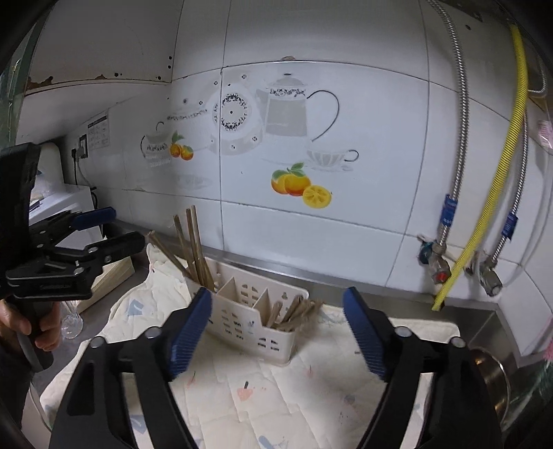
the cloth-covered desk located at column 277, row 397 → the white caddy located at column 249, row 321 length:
5.6 in
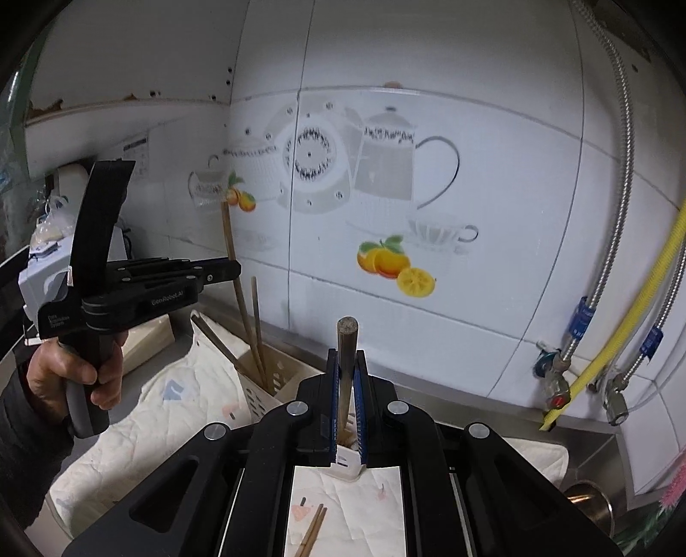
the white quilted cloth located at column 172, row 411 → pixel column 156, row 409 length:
1.4 in
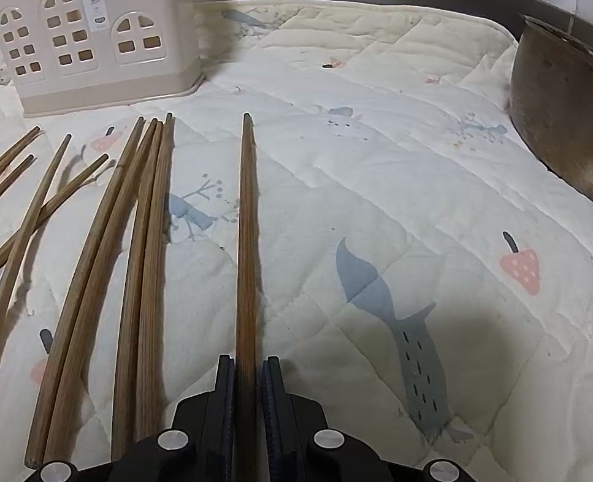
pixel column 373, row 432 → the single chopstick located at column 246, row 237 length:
3.9 in
